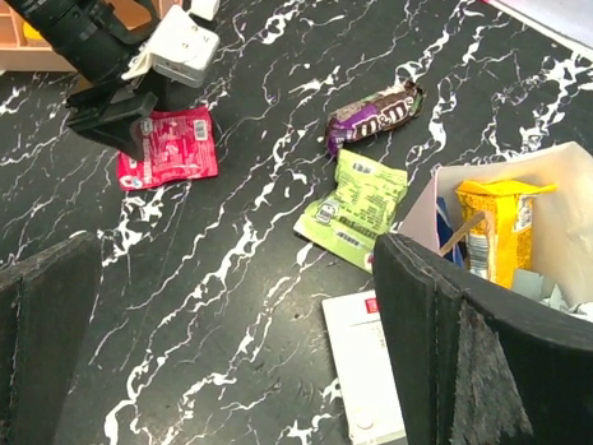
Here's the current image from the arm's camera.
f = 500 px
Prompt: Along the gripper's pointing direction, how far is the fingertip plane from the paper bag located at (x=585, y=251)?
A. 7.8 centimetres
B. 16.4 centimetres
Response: A

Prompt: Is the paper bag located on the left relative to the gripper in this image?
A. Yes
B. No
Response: B

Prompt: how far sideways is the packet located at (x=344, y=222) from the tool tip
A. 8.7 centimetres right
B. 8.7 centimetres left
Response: A

